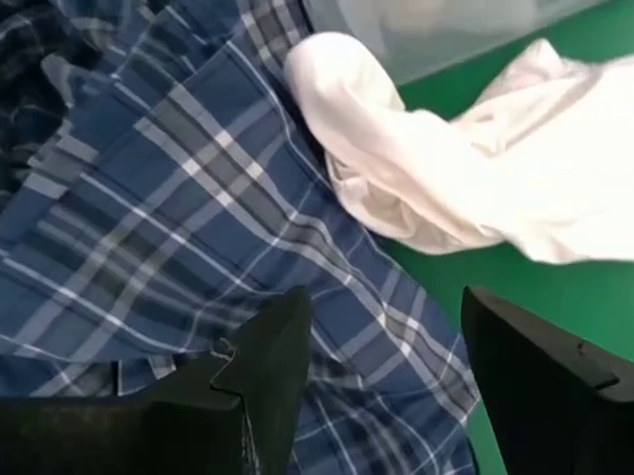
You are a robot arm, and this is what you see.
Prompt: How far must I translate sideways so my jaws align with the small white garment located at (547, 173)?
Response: 9.6 cm right

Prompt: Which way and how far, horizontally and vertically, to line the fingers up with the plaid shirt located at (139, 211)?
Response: 9.5 cm left, 0.6 cm up

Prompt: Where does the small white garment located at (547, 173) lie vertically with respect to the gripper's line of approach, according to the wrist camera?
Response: 0.5 cm up

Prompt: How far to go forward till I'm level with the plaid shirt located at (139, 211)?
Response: 6.4 cm

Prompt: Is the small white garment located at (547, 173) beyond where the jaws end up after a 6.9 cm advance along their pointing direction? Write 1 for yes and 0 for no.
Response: 1

